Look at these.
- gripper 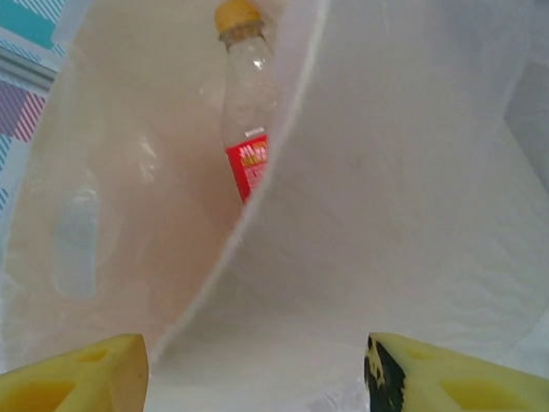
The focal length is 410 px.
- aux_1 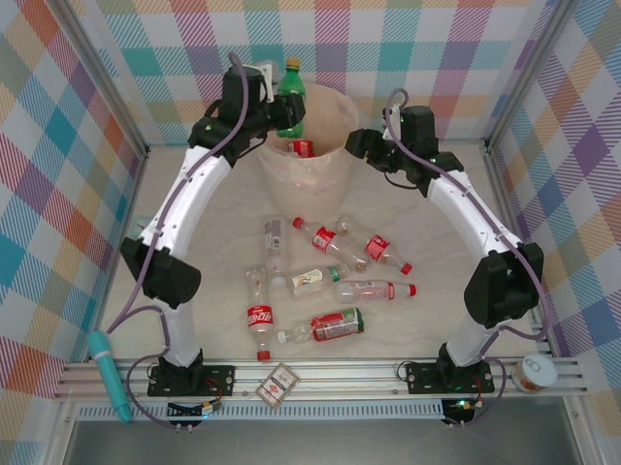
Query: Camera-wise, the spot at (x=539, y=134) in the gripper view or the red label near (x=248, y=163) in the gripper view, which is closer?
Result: red label near (x=248, y=163) in the gripper view
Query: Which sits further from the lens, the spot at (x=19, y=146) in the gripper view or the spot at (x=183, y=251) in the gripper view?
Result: spot at (x=19, y=146) in the gripper view
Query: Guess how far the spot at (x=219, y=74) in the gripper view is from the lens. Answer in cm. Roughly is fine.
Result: 31
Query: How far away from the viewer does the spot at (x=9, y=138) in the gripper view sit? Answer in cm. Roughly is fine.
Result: 65
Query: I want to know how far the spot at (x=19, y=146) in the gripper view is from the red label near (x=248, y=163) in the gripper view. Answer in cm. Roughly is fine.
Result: 59
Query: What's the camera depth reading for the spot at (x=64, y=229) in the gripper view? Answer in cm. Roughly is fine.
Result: 26
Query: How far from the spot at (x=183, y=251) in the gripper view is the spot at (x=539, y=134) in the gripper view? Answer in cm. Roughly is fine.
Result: 29
